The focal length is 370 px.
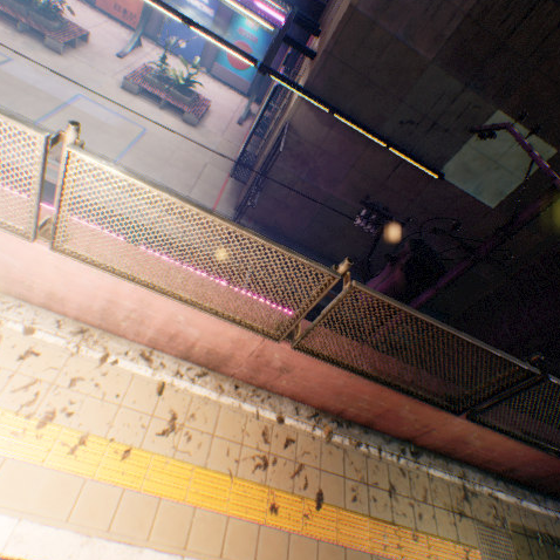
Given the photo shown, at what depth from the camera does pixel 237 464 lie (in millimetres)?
4283

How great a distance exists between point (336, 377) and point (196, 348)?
1681 mm

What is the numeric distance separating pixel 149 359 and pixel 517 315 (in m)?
5.99

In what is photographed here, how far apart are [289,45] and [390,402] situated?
1298 cm

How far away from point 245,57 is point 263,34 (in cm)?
1388

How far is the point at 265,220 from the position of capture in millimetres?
16870

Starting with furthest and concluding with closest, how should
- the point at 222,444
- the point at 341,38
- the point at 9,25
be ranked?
the point at 9,25 > the point at 341,38 > the point at 222,444

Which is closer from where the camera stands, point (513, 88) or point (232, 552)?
point (232, 552)

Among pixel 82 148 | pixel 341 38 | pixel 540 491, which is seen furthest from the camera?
pixel 341 38

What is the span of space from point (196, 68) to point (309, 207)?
9358mm

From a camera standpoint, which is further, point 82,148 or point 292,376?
point 292,376

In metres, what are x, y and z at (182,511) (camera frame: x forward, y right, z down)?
(3.80, -0.91, 2.15)

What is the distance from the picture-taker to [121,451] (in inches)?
151

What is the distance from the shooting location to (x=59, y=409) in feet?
12.5

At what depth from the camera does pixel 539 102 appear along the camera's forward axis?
11894 mm

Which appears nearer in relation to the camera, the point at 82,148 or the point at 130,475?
the point at 82,148

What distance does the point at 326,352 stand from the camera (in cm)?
445

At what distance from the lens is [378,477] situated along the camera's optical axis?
16.4 ft

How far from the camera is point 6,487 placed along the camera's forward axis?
3.33m

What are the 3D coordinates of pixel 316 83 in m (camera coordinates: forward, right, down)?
(12.38, 1.31, -6.85)

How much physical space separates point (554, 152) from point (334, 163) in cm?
811

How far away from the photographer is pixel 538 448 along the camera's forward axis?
5080 mm

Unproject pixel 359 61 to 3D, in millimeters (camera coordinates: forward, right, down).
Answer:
(11708, 2649, -7284)
